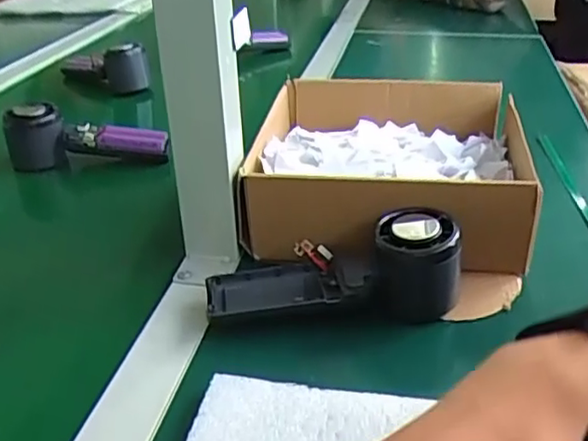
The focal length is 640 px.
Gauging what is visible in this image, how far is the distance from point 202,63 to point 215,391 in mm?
199

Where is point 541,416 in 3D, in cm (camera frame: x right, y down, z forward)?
(8.6, 6.8, 22.4)

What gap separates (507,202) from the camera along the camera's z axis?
0.419 meters

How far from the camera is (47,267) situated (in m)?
0.693

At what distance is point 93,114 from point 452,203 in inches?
24.90

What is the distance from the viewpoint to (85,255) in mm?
692

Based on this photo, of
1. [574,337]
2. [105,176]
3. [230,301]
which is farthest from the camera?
[105,176]

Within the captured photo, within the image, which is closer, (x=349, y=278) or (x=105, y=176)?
(x=349, y=278)

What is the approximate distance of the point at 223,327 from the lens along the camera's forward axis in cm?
39.6

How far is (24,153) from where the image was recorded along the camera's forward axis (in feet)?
2.073

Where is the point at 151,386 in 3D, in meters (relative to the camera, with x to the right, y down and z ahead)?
(-0.083, 0.097, 0.372)

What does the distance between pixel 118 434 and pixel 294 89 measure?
14.56 inches

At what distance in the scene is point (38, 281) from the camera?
0.703 m

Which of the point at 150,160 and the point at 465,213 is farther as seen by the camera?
the point at 150,160

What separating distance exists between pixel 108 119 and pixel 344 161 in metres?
0.499

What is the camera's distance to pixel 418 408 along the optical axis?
33.4 cm

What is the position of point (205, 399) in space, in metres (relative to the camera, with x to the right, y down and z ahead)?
(-0.048, 0.096, 0.342)

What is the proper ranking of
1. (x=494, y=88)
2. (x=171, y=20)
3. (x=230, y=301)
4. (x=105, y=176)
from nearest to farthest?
(x=171, y=20), (x=230, y=301), (x=494, y=88), (x=105, y=176)

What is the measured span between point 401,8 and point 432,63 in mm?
345

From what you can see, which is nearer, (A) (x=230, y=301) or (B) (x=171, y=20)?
(B) (x=171, y=20)

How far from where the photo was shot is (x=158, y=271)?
71.6 centimetres

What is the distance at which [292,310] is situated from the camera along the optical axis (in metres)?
0.396

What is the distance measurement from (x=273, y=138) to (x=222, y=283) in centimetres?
14.2
